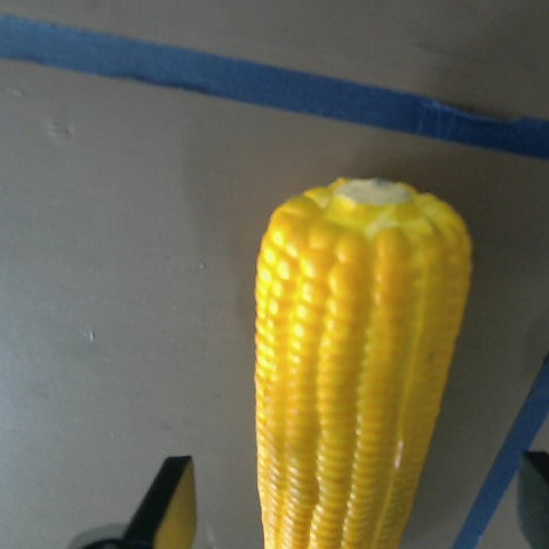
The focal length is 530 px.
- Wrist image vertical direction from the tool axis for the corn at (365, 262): up
